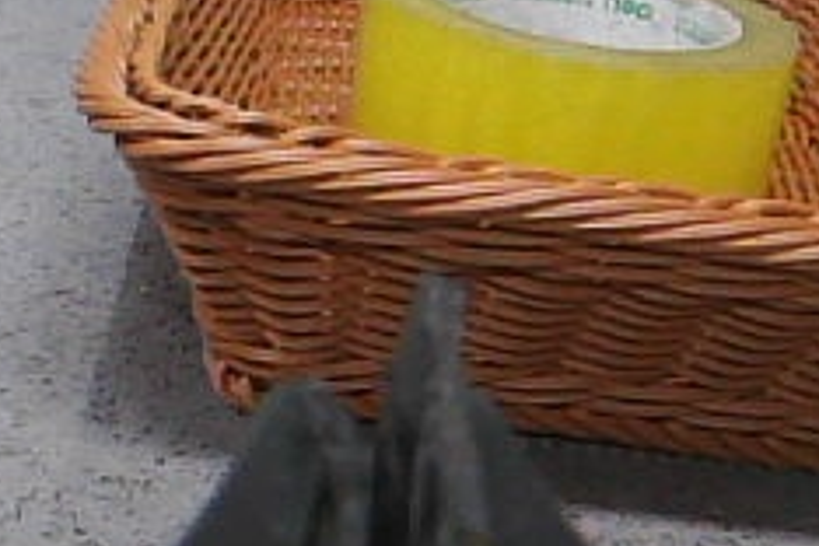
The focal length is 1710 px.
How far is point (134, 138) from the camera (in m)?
0.30
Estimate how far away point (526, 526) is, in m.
0.09
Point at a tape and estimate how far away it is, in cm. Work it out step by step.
Location: (575, 64)
Endpoints: (361, 30), (790, 96)
Size in pixels = sqrt((790 - 361)^2 + (96 - 30)^2) = 434 px
Actual size: about 10.5 cm
Distance from the camera = focal length * actual size / size in pixels = 1710 * 10.5 / 434 = 41.4 cm
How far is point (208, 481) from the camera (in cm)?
31.8
